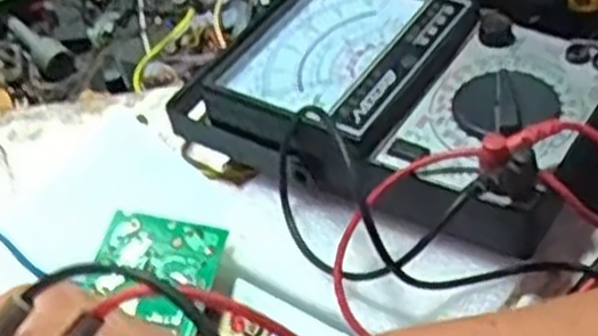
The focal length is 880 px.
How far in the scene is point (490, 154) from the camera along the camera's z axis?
13.15 inches

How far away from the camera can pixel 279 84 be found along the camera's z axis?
15.85 inches

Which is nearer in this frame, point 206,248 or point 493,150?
point 493,150

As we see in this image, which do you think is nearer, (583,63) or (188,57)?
(583,63)

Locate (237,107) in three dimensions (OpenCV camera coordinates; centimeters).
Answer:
(-2.7, -2.6, 39.5)

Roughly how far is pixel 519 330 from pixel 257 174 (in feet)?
0.595

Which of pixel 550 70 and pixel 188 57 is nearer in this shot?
pixel 550 70

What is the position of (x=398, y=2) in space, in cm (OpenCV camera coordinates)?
(4.8, -7.9, 42.8)

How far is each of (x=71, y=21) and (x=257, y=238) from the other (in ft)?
0.675

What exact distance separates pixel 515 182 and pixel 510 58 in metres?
0.086

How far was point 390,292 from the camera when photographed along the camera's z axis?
0.350 meters

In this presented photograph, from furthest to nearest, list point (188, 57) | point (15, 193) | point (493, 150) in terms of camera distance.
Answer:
point (188, 57) > point (15, 193) > point (493, 150)

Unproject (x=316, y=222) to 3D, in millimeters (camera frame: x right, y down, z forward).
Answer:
(8, 24, 390)

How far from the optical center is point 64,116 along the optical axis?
0.460 m

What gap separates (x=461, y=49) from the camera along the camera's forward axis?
40.3 centimetres

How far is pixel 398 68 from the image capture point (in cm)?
38.9

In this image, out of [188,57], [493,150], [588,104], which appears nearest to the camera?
[493,150]

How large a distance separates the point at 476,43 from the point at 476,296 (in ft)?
0.398

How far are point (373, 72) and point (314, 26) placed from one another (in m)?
0.051

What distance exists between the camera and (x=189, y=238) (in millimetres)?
374

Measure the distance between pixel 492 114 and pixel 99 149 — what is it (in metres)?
0.191

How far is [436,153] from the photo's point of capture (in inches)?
14.24

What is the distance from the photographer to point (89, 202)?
1.378ft
